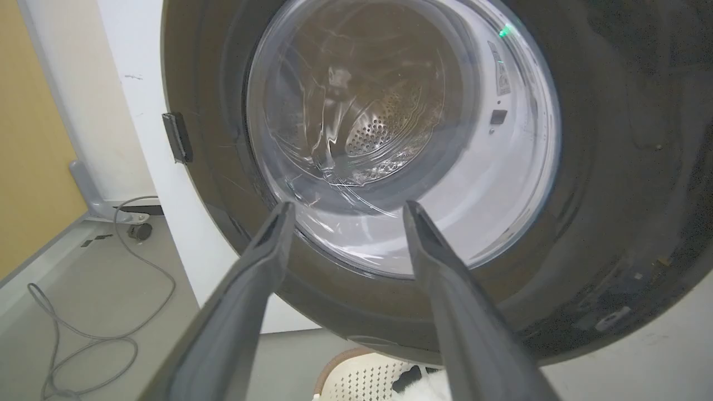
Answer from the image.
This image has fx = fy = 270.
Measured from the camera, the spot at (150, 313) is 64.2 cm away.
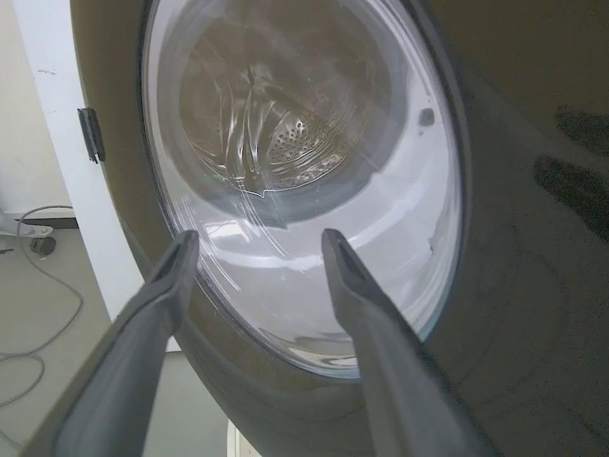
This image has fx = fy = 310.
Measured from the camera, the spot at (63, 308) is 68.2 cm away.
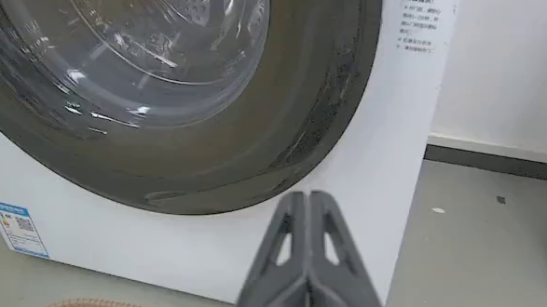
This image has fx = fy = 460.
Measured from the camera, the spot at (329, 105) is 39.4 cm away.
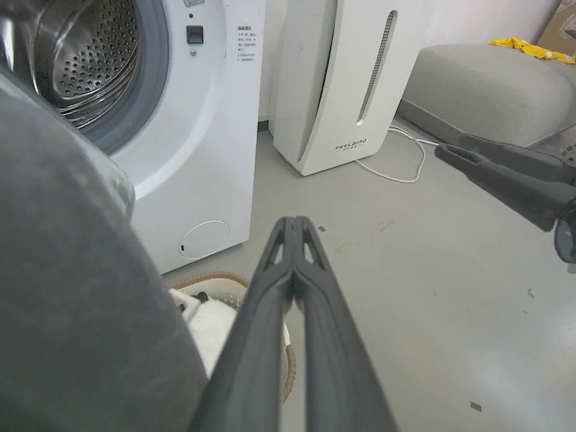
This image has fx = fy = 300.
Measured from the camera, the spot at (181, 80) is 41.5 cm away.
